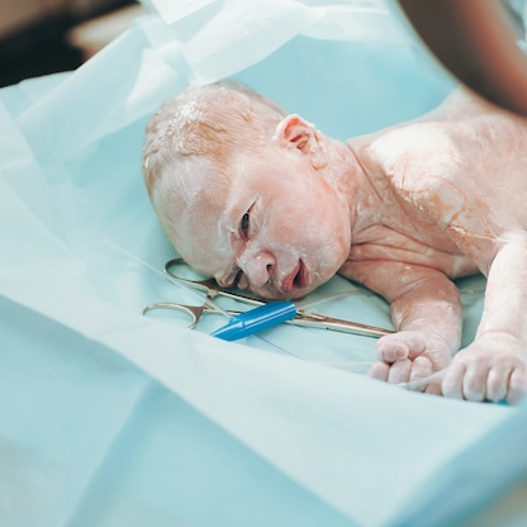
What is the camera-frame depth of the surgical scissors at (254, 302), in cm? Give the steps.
Edge pixels: (164, 264), (392, 332)
Actual size across the view ≈ 23.2 cm
Size in pixels = √((392 − 164)² + (332 − 264)²) = 238 px
Focal length ≈ 840 px
Distance from the camera = focal length × actual size ÷ size in pixels = 840 × 23.2 ÷ 238 = 81.9 cm
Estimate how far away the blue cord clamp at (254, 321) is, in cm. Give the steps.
Edge pixels: (212, 336), (295, 305)
Actual size across the view ≈ 8.4 cm
Size in pixels = √((295 − 212)² + (336 − 305)²) = 89 px
Distance from the camera = focal length × actual size ÷ size in pixels = 840 × 8.4 ÷ 89 = 79.3 cm
